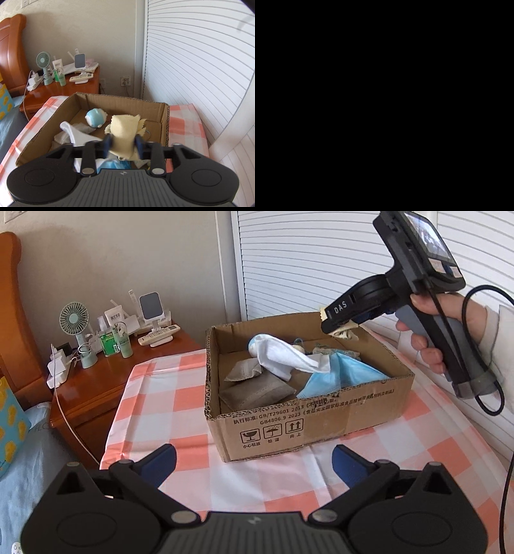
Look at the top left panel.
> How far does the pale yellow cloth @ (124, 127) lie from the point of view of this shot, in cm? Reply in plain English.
About 14.0 cm.
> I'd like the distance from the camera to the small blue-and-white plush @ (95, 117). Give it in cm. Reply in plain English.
That's 26.1 cm.
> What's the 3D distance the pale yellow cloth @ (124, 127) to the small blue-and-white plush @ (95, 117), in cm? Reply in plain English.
Best guess: 13.7 cm.
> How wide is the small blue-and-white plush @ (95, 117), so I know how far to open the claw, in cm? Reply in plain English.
roughly 4.7 cm
